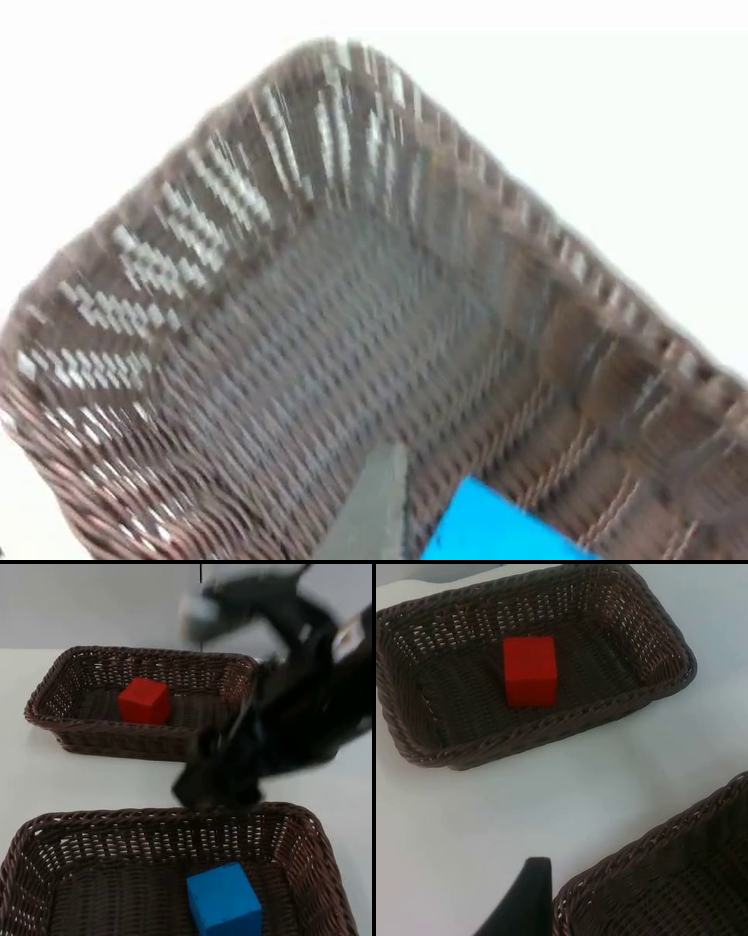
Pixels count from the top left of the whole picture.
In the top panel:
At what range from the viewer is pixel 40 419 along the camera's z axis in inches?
10.17

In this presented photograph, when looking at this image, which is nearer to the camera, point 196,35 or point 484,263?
point 484,263

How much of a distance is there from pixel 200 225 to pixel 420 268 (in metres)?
0.092

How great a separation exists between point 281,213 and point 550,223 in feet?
0.393

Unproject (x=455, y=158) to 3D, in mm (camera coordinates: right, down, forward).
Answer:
(29, -51, 253)

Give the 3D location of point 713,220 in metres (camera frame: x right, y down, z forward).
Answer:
(0.142, -0.033, 0.299)

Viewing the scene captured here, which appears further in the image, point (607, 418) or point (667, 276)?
point (667, 276)

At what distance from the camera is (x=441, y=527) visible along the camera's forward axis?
226mm

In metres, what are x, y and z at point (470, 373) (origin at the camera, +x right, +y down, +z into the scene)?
(0.039, 0.030, 0.286)

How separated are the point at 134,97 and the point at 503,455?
0.810 ft

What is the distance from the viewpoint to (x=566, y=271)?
23.7 cm

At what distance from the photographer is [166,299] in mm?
297

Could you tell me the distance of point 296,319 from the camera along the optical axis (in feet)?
0.996

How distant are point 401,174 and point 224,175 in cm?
7.0

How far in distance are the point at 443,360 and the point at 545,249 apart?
0.071m

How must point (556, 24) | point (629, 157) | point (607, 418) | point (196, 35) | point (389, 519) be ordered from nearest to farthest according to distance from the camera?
1. point (389, 519)
2. point (607, 418)
3. point (629, 157)
4. point (556, 24)
5. point (196, 35)

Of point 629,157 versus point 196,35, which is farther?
point 196,35

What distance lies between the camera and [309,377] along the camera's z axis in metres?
0.297

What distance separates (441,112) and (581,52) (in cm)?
10.7

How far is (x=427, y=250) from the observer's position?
295 millimetres

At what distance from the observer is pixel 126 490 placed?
0.867 ft

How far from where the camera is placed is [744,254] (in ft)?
0.963

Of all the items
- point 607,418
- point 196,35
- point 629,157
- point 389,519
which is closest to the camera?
point 389,519
